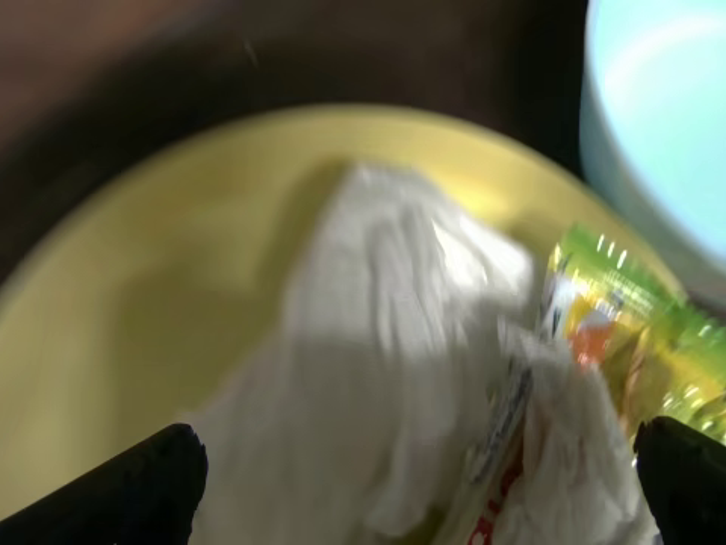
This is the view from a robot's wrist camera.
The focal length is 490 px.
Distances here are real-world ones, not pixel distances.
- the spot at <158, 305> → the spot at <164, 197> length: 3 cm
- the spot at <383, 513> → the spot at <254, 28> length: 15 cm
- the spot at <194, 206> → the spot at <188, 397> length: 5 cm
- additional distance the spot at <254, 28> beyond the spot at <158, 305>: 2 cm
